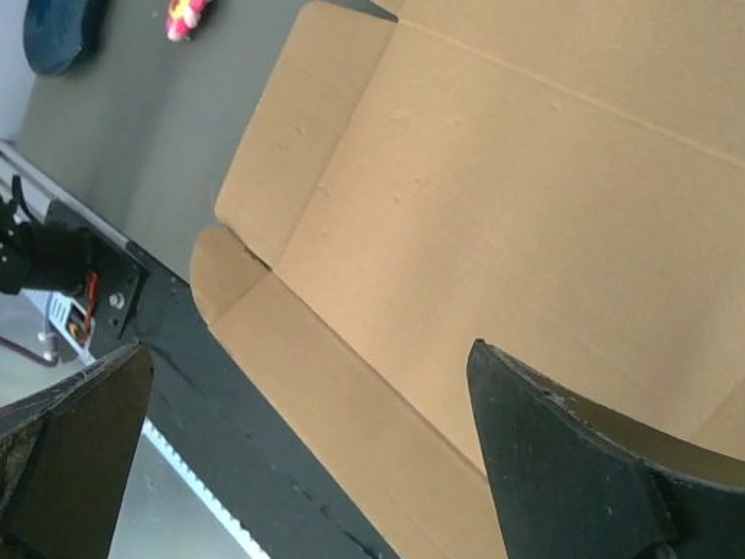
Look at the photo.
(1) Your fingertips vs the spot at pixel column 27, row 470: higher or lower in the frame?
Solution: Higher
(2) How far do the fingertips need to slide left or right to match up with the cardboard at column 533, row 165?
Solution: Right: 11.0 cm
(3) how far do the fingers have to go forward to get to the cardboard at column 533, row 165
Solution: 14.6 cm
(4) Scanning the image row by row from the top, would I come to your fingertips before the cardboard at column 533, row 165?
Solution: No
